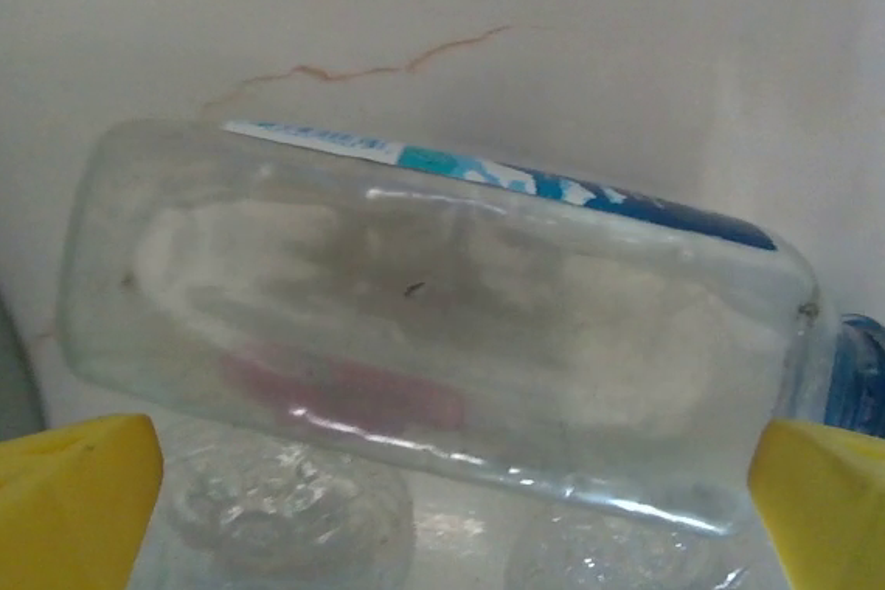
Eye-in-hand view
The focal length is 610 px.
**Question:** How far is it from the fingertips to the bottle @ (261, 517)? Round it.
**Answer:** Estimated at 9cm.

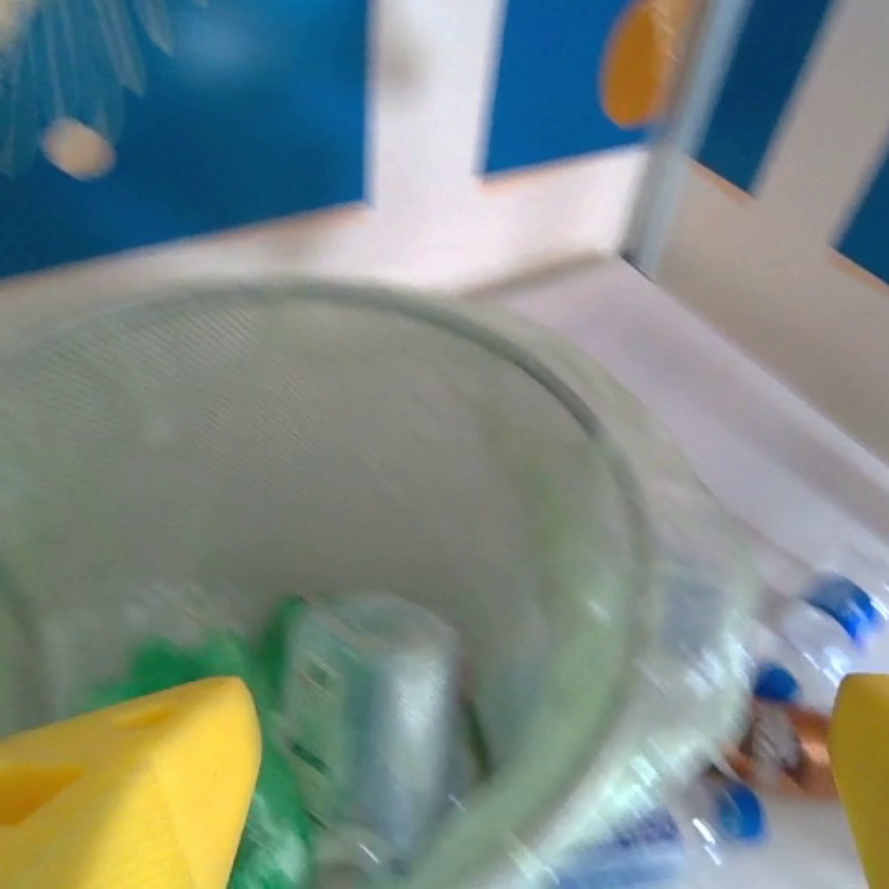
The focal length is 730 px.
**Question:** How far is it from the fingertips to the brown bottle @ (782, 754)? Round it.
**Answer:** Estimated at 43cm.

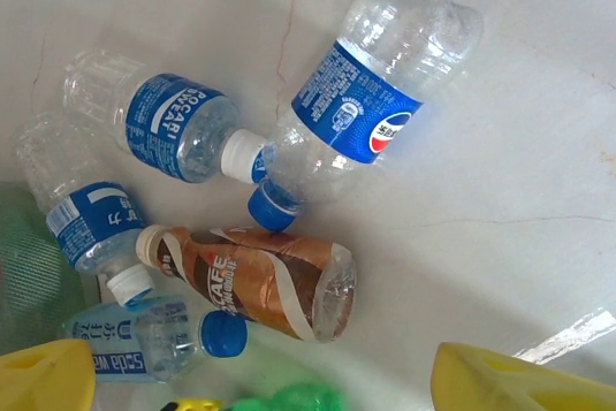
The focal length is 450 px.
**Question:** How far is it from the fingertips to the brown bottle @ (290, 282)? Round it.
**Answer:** Estimated at 15cm.

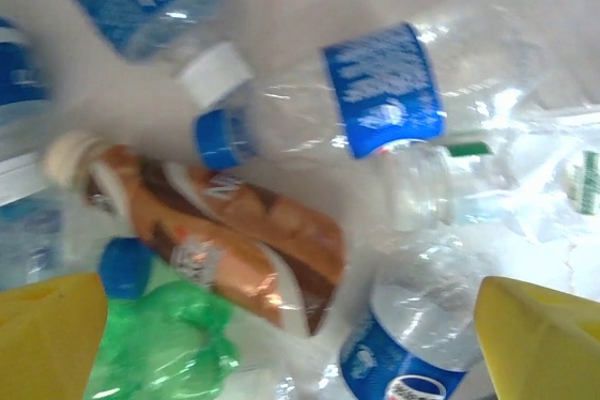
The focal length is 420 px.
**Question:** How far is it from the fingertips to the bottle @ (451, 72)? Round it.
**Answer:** Estimated at 12cm.

